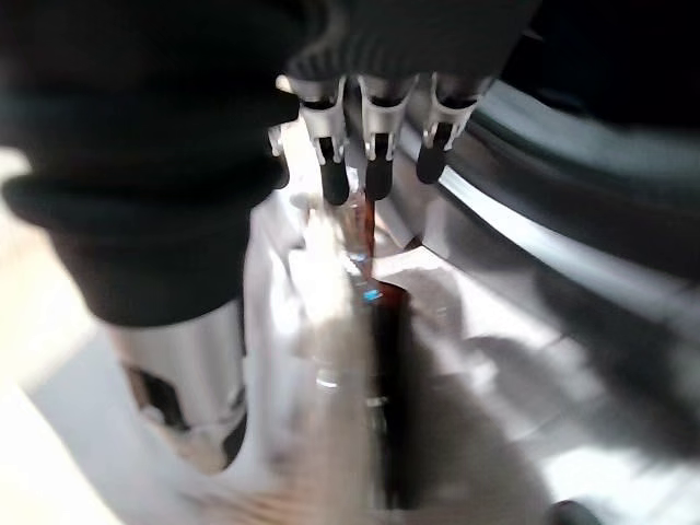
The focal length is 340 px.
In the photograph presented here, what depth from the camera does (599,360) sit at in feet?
0.640

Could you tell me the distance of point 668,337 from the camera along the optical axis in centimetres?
17.0

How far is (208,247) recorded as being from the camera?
0.063 metres

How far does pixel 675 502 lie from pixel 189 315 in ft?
0.734

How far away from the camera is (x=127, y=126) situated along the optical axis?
0.149 ft

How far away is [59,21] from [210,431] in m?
0.083

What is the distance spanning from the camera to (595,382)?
0.628ft

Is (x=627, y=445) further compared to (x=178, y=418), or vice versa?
(x=627, y=445)

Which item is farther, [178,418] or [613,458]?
[613,458]

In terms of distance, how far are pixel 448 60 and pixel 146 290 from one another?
0.071 metres

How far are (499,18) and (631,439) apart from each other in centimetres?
20.4

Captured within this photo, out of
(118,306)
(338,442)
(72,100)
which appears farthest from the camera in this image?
(338,442)

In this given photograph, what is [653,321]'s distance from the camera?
0.174 meters

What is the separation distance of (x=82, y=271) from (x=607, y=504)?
0.756 feet

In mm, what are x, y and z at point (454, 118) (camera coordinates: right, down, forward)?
(42, -56, 121)

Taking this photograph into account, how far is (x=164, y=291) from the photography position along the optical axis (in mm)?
65

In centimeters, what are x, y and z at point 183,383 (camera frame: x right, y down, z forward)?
(-3.4, 2.3, 7.7)

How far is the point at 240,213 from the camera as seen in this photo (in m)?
0.063

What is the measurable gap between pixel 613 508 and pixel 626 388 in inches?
2.34

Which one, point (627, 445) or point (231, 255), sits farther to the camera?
point (627, 445)

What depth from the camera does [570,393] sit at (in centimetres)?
19.3

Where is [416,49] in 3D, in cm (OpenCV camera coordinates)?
(1.5, -4.1, 6.2)

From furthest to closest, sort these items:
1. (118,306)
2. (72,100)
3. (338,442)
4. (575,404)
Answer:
(575,404) > (338,442) > (118,306) > (72,100)
